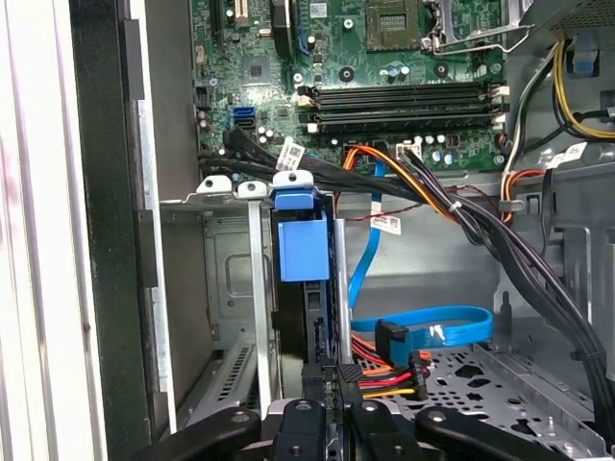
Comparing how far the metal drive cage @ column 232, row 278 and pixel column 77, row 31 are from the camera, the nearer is pixel column 77, row 31.
